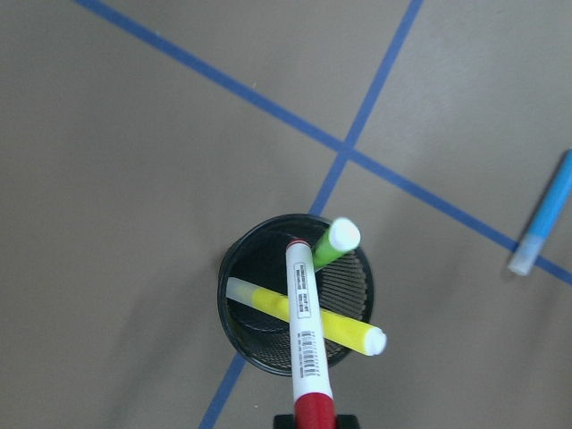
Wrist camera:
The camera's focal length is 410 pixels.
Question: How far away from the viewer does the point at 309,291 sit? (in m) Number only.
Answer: 0.202

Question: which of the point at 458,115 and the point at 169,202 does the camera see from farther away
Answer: point at 458,115

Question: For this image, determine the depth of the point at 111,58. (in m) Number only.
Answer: 0.313

